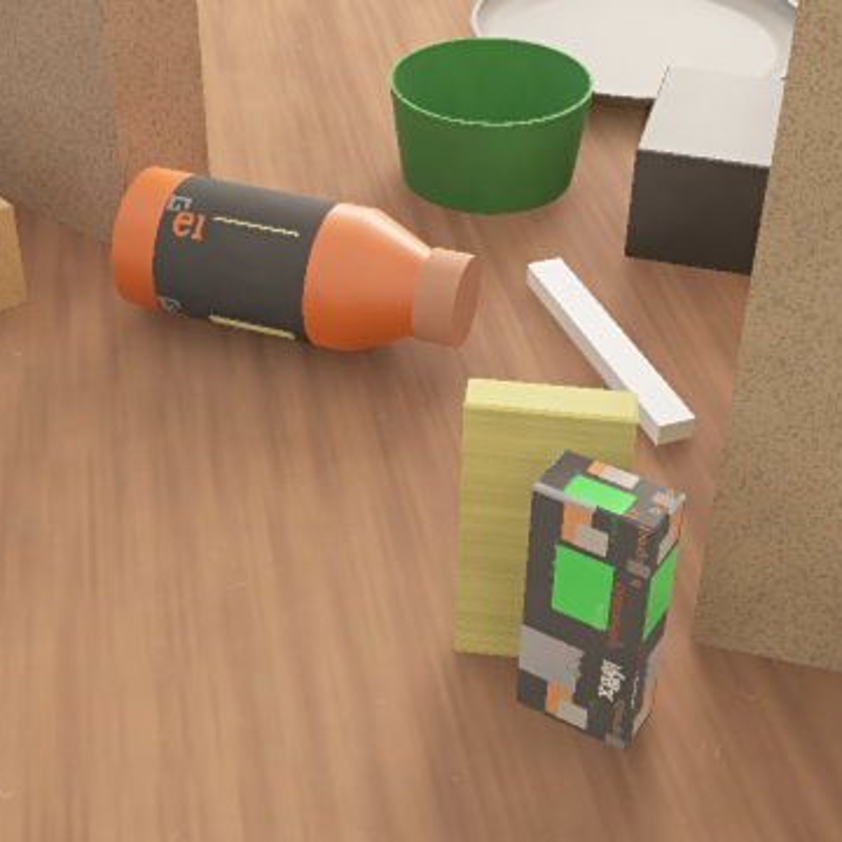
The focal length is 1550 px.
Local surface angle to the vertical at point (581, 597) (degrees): 0
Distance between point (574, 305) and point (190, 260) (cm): 13
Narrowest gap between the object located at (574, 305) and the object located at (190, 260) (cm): 3
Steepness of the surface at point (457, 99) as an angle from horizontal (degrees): 82
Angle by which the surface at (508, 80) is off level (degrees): 83
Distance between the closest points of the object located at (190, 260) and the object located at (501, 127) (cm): 7
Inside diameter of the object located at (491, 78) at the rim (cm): 7
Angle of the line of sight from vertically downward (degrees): 53
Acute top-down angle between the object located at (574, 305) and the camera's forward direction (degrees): 21
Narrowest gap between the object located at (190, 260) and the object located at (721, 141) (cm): 8
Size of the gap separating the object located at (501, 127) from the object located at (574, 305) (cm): 5
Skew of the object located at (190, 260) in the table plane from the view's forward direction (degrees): 71
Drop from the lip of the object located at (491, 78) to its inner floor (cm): 3
